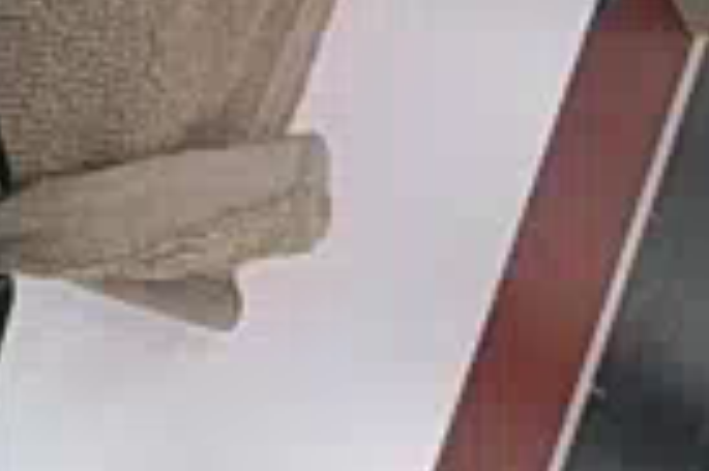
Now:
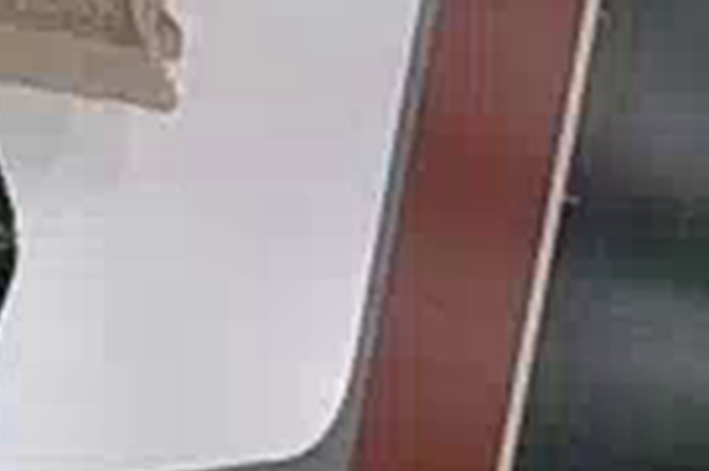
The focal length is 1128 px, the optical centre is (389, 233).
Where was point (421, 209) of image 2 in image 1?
hidden
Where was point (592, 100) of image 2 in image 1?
[632, 296]
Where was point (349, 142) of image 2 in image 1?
[425, 362]
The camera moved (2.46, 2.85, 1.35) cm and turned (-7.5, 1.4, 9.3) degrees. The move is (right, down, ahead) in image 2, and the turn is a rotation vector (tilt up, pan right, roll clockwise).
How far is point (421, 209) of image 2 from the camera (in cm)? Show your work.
In image 1: hidden, so can't triangulate
Depth ≈ 240.3 cm
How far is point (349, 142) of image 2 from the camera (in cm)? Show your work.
In image 1: (425, 362)
Lens distortion: small
With the camera's turn undone = (425, 362) rotated by (7.5, -1.4, -9.3) degrees = (406, 209)
Shift in y = 209 - 142 = 67 px
Pixels from centre = 209 - 233 = -24 px
Depth = (focal length · move down - pixels from centre · move ahead) / shift = (1128 · 2.85 - (-24) · 1.35) / 67 = (3214.8 - (-32.4)) / 67 = 3247.2 / 67 = 48.5 cm
